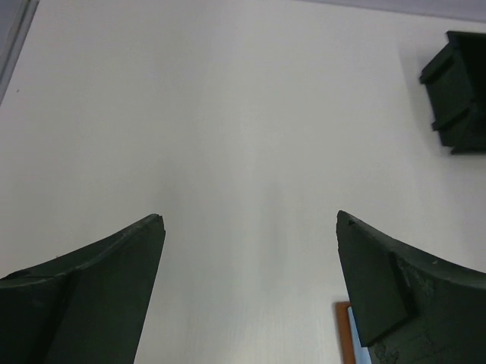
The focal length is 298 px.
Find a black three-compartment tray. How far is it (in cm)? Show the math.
Location: (460, 91)
Edge pixels: (452, 31), (452, 153)
Size in the image = 153 − 31 = 122 px
True size ≈ 18.3 cm
Depth = focal length × true size / size in the image = 298 × 18.3 / 122 = 44.7 cm
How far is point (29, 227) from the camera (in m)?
0.360
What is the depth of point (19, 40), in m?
0.462
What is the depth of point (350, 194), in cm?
41.7
